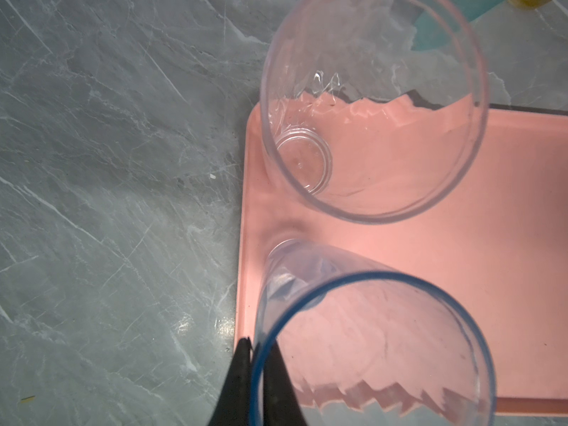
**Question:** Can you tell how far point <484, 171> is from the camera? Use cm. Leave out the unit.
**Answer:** 25.2

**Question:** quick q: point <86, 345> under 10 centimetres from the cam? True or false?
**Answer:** False.

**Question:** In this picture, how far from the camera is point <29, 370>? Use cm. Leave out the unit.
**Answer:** 19.9

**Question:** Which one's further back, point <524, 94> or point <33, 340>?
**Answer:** point <524, 94>

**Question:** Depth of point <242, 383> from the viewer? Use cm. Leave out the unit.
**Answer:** 7.0

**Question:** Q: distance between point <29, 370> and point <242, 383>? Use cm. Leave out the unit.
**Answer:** 27.4

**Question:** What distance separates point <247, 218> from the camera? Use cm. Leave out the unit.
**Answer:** 22.2

